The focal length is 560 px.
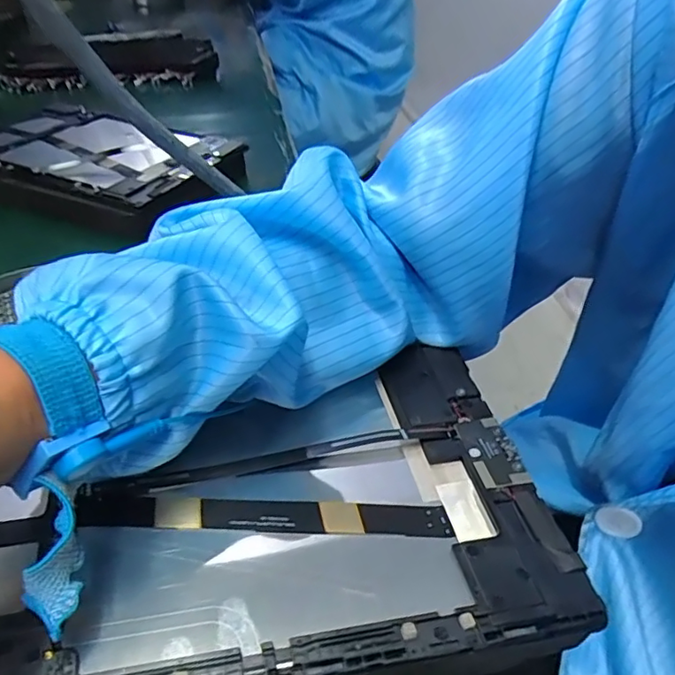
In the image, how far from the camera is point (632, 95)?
0.771 feet

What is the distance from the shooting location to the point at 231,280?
8.49 inches

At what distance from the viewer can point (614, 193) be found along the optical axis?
265mm

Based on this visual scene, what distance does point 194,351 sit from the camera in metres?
0.21

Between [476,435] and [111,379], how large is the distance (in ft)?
0.51

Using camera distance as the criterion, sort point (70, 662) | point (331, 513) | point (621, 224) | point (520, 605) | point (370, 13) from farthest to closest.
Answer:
point (370, 13) > point (621, 224) > point (331, 513) > point (520, 605) > point (70, 662)

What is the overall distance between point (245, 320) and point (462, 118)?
15.5 cm

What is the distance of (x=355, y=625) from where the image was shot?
181mm

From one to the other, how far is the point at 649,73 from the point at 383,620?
0.23 metres

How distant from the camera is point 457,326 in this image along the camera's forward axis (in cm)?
28.1

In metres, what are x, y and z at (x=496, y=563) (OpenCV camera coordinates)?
(0.057, 0.082, 0.201)

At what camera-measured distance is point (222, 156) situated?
496mm

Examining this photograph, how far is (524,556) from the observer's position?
205 mm

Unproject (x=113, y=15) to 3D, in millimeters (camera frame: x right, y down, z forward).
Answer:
(-471, -673, 1200)

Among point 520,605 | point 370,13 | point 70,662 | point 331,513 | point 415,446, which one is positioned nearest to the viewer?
point 70,662

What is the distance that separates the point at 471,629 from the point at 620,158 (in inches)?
7.88

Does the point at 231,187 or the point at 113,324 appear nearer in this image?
the point at 113,324

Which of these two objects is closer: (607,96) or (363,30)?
(607,96)

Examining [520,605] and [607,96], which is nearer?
[520,605]

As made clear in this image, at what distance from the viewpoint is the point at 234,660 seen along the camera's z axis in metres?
0.17

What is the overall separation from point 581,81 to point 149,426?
218mm

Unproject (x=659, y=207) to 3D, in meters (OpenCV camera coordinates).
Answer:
(0.141, -0.056, 0.259)

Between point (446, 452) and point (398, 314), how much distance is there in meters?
0.07
